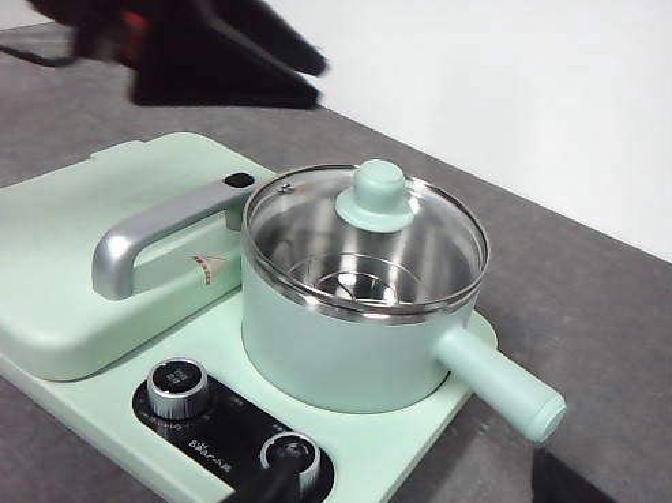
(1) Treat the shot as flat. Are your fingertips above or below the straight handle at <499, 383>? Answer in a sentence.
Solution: In the shot, the fingertips are below the straight handle at <499, 383>.
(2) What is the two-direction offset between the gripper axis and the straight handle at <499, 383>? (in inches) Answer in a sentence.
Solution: The in-plane displacement from the gripper axis to the straight handle at <499, 383> amounts to 1.9in to the right and 3.4in down.
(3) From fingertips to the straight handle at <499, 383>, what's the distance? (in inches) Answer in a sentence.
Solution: From the fingertips, the distance to the straight handle at <499, 383> comes to 9.3in.
